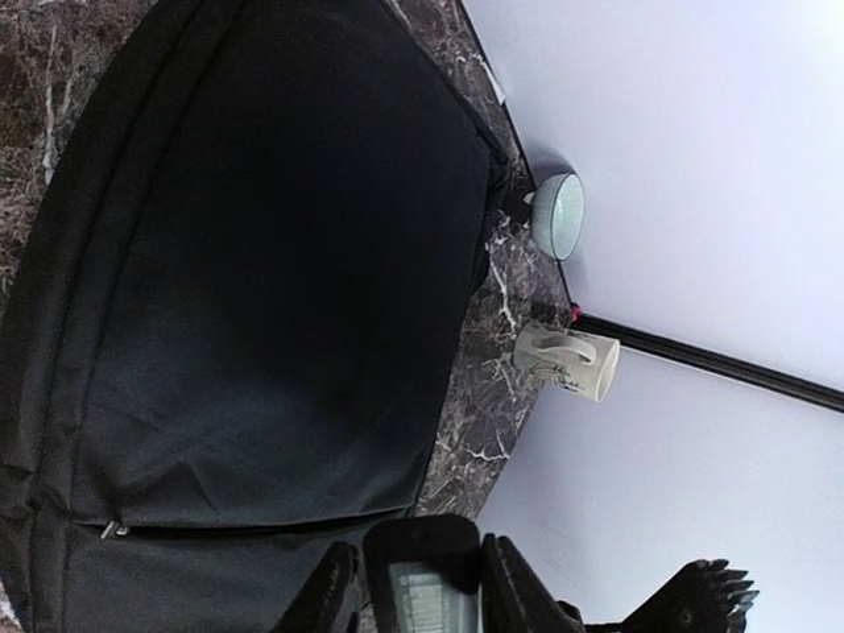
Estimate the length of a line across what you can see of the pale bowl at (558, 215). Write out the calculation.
Actual size ≈ 10.5 cm
Opposite edges: (555, 174), (555, 259)
Size in the image = 259 - 174 = 85 px
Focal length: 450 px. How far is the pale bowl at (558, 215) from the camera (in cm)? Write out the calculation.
Depth = focal length * actual size / size in the image = 450 * 10.5 / 85 = 55.6 cm
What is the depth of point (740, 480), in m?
0.610
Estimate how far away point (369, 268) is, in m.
0.234
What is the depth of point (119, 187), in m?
0.136
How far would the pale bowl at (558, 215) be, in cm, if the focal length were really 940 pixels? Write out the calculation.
Depth = focal length * actual size / size in the image = 940 * 10.5 / 85 = 116.1 cm
